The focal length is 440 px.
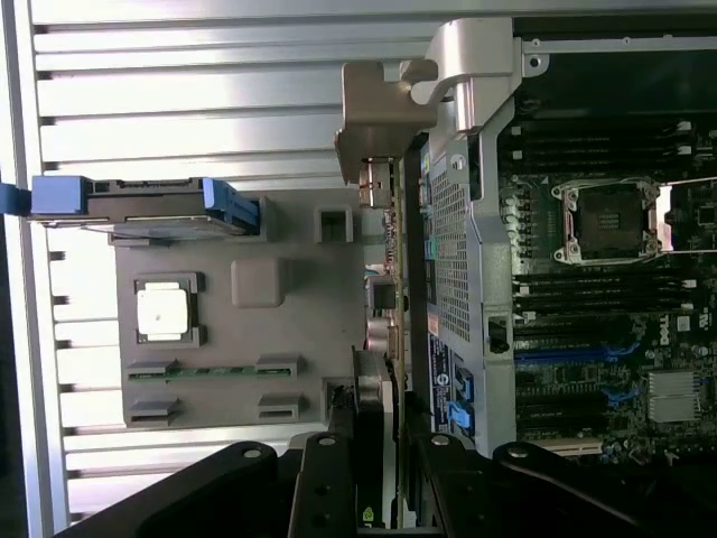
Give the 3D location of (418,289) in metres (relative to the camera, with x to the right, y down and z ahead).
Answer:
(0.053, 0.014, 0.387)

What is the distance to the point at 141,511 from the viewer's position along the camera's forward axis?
77 millimetres

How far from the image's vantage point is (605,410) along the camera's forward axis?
39.3 centimetres

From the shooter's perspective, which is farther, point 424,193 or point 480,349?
point 424,193

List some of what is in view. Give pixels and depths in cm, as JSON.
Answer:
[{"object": "gpu", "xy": [379, 335], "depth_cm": 15.3}]

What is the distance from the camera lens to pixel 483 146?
248 millimetres

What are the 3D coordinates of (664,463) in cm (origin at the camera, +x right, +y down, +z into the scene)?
(27.8, 17.1, 39.4)

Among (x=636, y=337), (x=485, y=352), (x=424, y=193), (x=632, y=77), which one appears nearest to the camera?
(x=485, y=352)

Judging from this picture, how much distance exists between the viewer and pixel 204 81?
39.4cm

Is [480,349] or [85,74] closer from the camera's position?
[480,349]

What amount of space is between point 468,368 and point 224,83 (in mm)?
322

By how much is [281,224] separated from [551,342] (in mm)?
262

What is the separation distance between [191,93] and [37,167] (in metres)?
0.154

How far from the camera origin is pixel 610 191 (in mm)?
386

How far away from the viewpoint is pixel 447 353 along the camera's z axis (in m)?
0.390

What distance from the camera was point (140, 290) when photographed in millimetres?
378

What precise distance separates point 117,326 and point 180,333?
6.8cm

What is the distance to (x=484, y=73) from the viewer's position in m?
0.233
